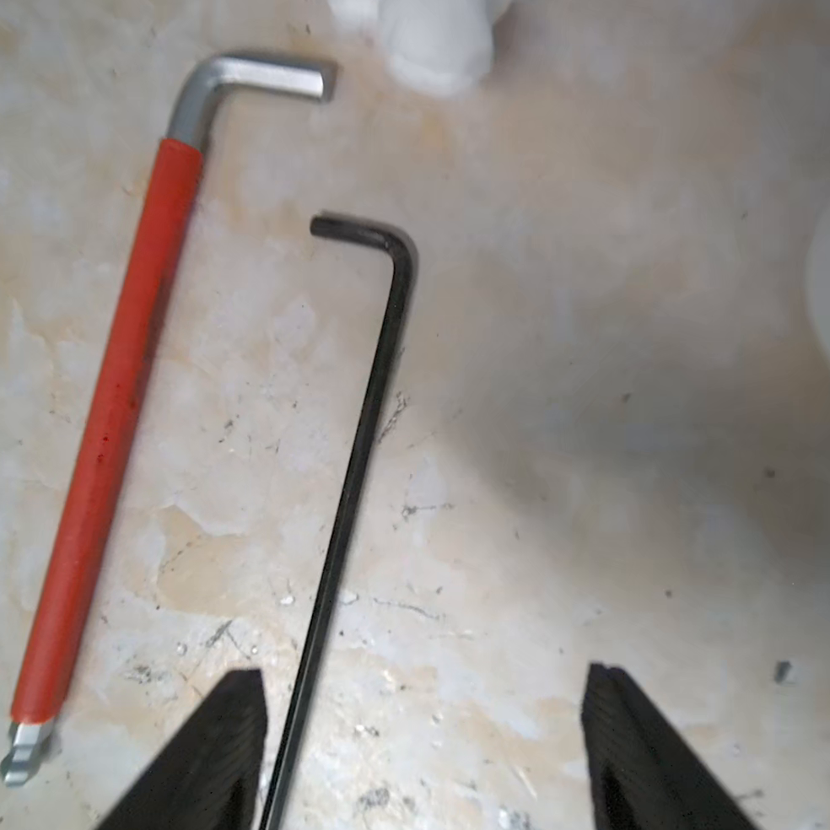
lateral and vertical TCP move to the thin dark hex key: 2.4 centimetres to the left and 4.7 centimetres up
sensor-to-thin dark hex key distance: 18.5 centimetres
